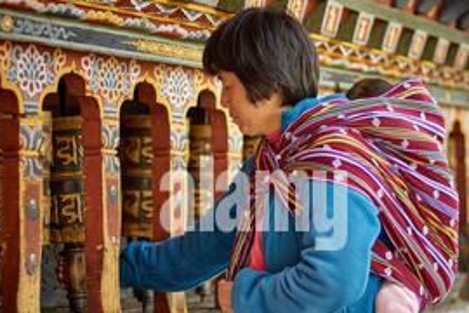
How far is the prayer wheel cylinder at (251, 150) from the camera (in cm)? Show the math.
Opposite edges: (246, 135), (244, 161)
Physical span ≈ 10.6 cm
Apparent span = √((246 - 244)² + (161 - 135)²) = 26 px
Focal length ≈ 770 px
Depth = focal length · physical span / apparent span = 770 · 10.6 / 26 = 313.9 cm
